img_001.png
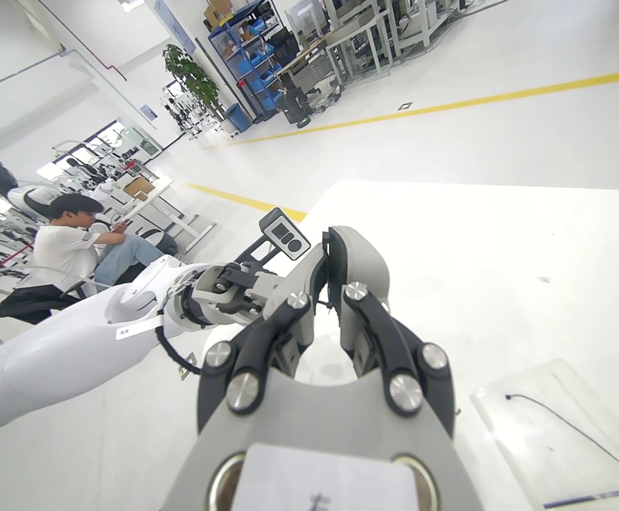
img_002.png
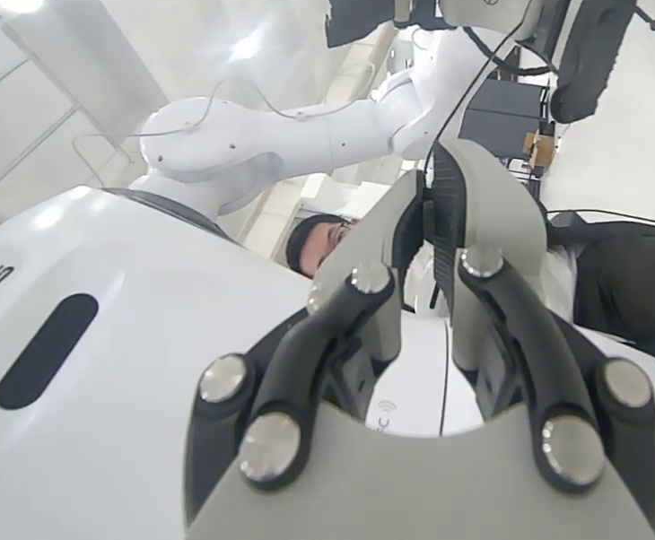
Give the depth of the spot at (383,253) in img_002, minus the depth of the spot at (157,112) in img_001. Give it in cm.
-532 centimeters.
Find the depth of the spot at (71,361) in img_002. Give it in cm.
~34 centimeters.
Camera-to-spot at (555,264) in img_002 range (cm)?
~91 centimeters.
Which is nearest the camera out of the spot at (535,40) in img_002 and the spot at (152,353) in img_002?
The spot at (535,40) in img_002.
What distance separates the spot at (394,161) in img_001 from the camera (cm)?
~187 centimeters.
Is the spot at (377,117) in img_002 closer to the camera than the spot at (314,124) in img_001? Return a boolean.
True
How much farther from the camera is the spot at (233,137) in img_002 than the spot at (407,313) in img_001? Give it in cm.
12 centimeters.
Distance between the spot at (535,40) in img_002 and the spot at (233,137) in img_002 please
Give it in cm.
~36 centimeters.
